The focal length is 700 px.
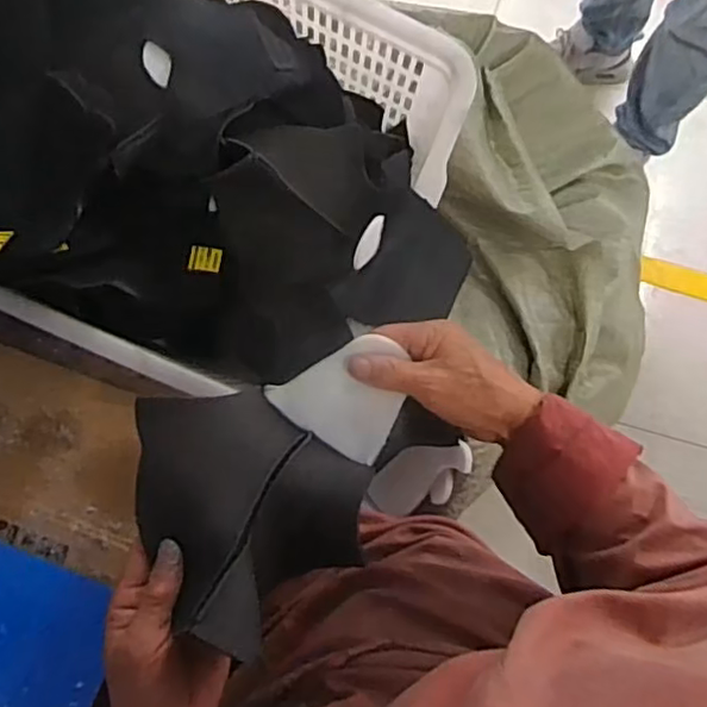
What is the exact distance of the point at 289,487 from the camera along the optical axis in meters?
0.455

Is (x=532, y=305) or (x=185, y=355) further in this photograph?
(x=532, y=305)

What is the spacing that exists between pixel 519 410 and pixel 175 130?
405 mm

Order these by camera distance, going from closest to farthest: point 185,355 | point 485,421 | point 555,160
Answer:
point 485,421 → point 185,355 → point 555,160

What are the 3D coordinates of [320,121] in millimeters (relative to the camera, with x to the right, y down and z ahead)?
(-31, -221, 666)

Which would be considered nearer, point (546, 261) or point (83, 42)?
point (83, 42)

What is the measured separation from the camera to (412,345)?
1.652ft

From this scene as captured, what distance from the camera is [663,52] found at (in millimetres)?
1161

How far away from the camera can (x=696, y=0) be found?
0.970 m

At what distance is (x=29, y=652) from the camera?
0.555 m

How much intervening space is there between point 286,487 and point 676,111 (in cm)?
108.1

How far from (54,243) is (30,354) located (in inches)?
4.10

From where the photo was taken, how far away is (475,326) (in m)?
0.812

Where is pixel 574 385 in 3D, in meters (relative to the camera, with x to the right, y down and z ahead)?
(0.262, 0.037, 0.830)

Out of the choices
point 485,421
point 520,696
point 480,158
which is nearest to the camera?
point 520,696

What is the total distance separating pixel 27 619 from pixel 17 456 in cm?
13.3

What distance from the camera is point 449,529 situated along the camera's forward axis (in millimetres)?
636

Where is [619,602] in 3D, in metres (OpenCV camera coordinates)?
(0.134, 0.125, 0.353)

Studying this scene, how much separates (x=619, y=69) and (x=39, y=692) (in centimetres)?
144.7

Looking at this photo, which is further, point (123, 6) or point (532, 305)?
point (532, 305)

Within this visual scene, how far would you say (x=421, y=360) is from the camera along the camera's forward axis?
502mm

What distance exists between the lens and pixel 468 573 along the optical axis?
0.562 meters

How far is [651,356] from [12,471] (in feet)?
3.564
